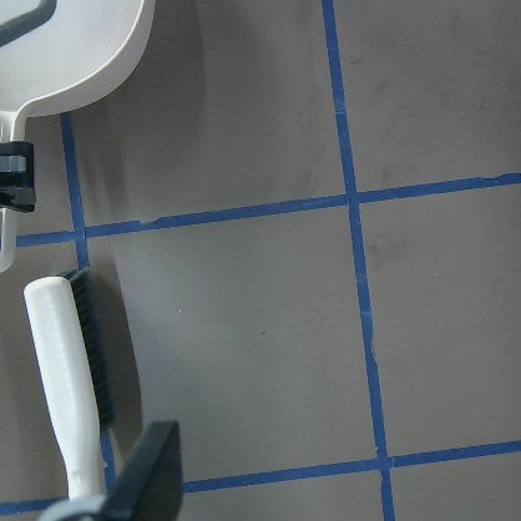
**Question:** From this vantage point, how far off is the handle at (60, 347) (centimetres)? Return JSON.
**Answer:** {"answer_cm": 46.1}

**Question:** The handle at (60, 347): how long (centimetres)? Return JSON.
**Answer:** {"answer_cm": 17.8}

